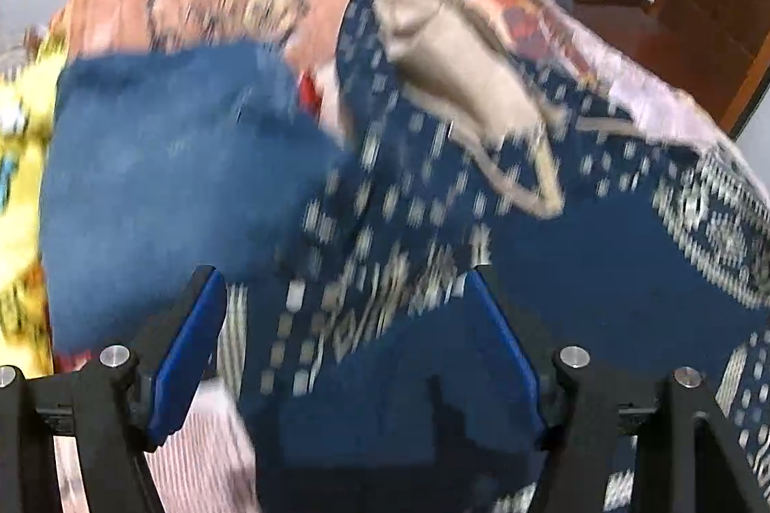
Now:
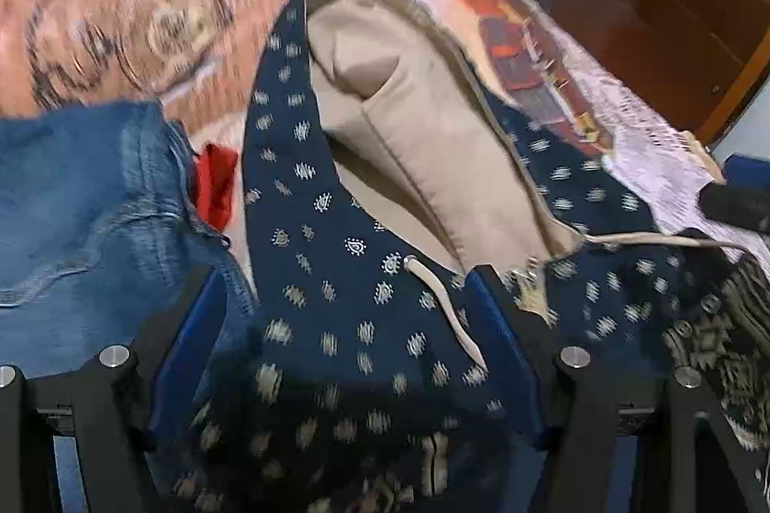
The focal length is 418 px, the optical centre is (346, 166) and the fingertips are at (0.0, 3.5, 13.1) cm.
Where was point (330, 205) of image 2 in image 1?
[396, 108]
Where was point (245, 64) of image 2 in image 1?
[325, 33]
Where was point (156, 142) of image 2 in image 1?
[279, 57]
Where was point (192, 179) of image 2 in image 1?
[299, 92]
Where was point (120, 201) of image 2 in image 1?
[250, 104]
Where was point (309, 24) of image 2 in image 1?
[375, 0]
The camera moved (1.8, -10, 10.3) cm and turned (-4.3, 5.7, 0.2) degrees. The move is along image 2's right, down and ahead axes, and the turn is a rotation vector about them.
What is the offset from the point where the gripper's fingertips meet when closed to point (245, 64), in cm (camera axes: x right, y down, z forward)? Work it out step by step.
In image 1: (325, 33)
Lens distortion: small
Corrected for the turn = (325, 33) rotated by (4.3, -5.7, -0.2) degrees = (281, -4)
Shift in y = -4 − 64 = -68 px
Pixels from centre = -4 − 166 = -170 px
Depth = (focal length × move down − pixels from centre × move ahead) ÷ shift = (418 × (-10) − (-170) × 10.3) ÷ (-68) = (-4180 − (-1751)) ÷ (-68) = -2429 ÷ (-68) = 35.7 cm
Right of the camera ≈ -8.9 cm
Down from the camera ≈ -9.1 cm
From the fingertips = (right, down, depth) − fingertips = (-8.9, -9.1, 35.7) − (0.0, 3.5, 13.1) = (-8.9, -12.6, 22.6) cm
Is that point where the fingertips would close? no
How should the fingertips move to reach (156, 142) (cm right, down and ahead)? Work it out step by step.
In image 1: (279, 57)
Lens distortion: small
Corrected for the turn = (279, 57) rotated by (4.3, -5.7, -0.2) degrees = (233, 20)
Shift in y = 20 − 142 = -122 px
Pixels from centre = 20 − 166 = -146 px
Depth = (focal length × move down − pixels from centre × move ahead) ÷ shift = (418 × (-10) − (-146) × 10.3) ÷ (-122) = (-4180 − (-1503.8)) ÷ (-122) = -2676.2 ÷ (-122) = 21.9 cm
Right of the camera ≈ -10.8 cm
Down from the camera ≈ -1.4 cm
From the fingertips = (right, down, depth) − fingertips = (-10.8, -1.4, 21.9) − (0.0, 3.5, 13.1) = (-10.8, -4.9, 8.8) cm
Is that point where the fingertips would close? no
